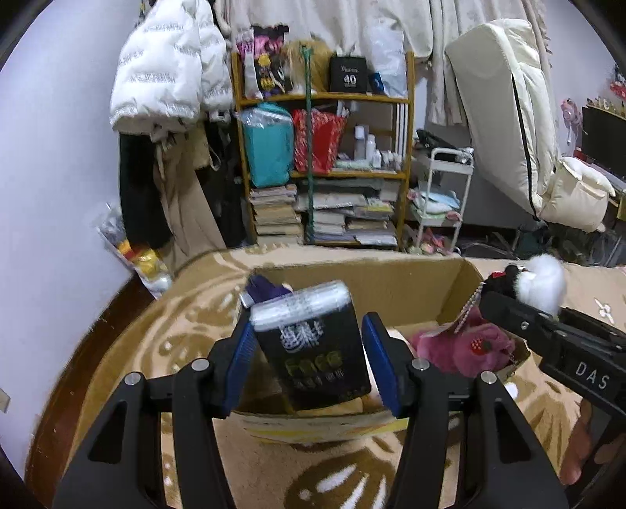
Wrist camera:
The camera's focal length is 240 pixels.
Depth estimate for the open cardboard box near <423, 282>, please.
Answer:
Roughly 10.0 in
Distance from the pink plush near <466, 345> to the open cardboard box near <423, 282>?
Answer:
Roughly 4.3 in
Need the farther of the pink plush near <466, 345> and the black packet near <313, 345> from the camera.
Answer:
The pink plush
Assess if the spot at <182, 142> is at a larger distance from the camera than the spot at <217, 230>.
Answer:
No
The spot at <264, 156> is how far from the camera?
Answer:
Roughly 33.3 in
